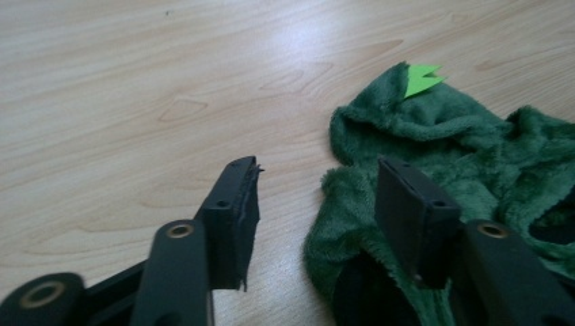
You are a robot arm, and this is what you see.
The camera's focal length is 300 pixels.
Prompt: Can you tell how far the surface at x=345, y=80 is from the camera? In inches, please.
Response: 8.4 in

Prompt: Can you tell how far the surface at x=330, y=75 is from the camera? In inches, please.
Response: 8.5 in

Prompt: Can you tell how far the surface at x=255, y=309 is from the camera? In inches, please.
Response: 5.3 in

